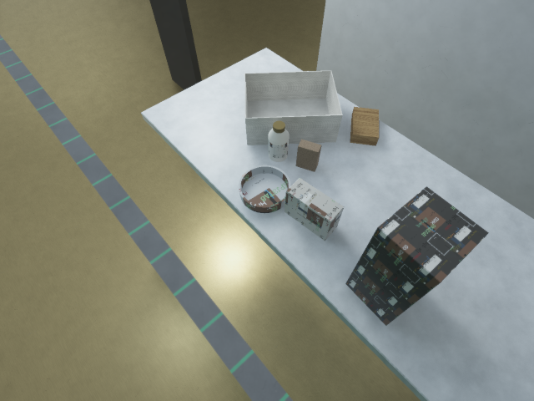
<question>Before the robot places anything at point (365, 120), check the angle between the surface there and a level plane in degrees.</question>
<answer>0</answer>
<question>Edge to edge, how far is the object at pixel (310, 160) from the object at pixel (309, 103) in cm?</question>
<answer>5.6</answer>
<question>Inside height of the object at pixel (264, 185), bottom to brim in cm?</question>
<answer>2.5</answer>
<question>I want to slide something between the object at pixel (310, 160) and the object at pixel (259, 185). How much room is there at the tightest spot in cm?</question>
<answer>5.2</answer>
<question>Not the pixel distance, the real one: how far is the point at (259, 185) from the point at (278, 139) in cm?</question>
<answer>12.2</answer>
